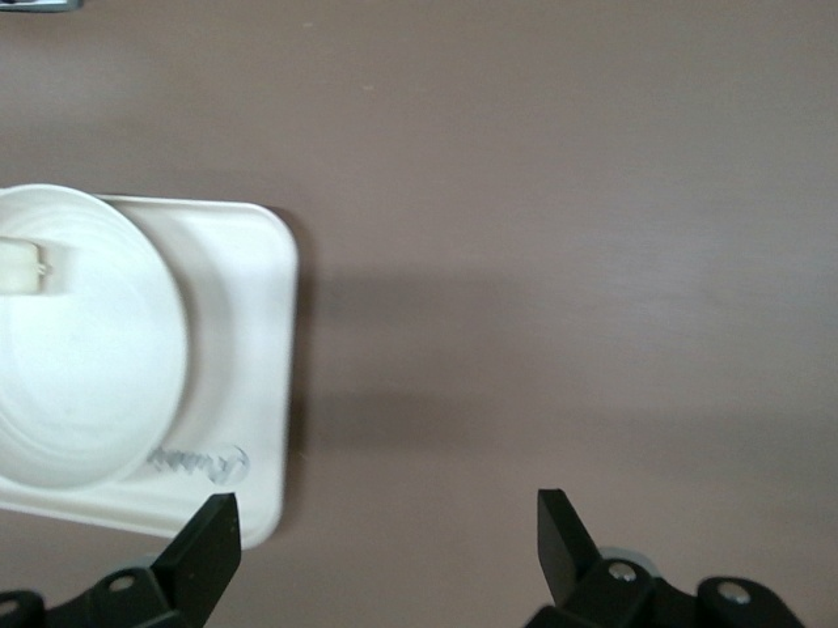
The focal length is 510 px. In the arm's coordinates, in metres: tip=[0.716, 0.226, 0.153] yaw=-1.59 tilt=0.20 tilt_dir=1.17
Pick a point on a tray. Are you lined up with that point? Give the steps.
Tray: at (228, 254)
Spot straight below the gripper: (447, 401)
Error right in the image ≈ -0.142 m
Error up in the image ≈ 0.094 m
Image right, in the arm's axes = (cos(yaw), sin(yaw)) = (cos(-1.59), sin(-1.59)) = (-0.019, -1.000)
Image up, in the arm's axes = (-sin(yaw), cos(yaw)) = (1.000, -0.019)
Move = error right × image right + error up × image up = -0.142 × (-0.019, -1.000) + 0.094 × (1.000, -0.019) = (0.097, 0.140) m
New position = tip + move = (0.716, 0.226) + (0.097, 0.140) = (0.813, 0.366) m
Distance to move = √(0.097² + 0.140²) = 0.170 m
Lined up (within 0.02 m)? 0.170 ≥ 0.02, so no
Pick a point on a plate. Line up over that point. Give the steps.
Plate: at (94, 347)
Spot straight below the gripper: (447, 401)
Error right in the image ≈ -0.245 m
Error up in the image ≈ 0.033 m
Image right, in the arm's axes = (cos(yaw), sin(yaw)) = (cos(-1.59), sin(-1.59)) = (-0.019, -1.000)
Image up, in the arm's axes = (-sin(yaw), cos(yaw)) = (1.000, -0.019)
Move = error right × image right + error up × image up = -0.245 × (-0.019, -1.000) + 0.033 × (1.000, -0.019) = (0.038, 0.244) m
New position = tip + move = (0.716, 0.226) + (0.038, 0.244) = (0.754, 0.470) m
Distance to move = √(0.038² + 0.244²) = 0.247 m
Lined up already (within 0.02 m)? 0.247 ≥ 0.02, so no
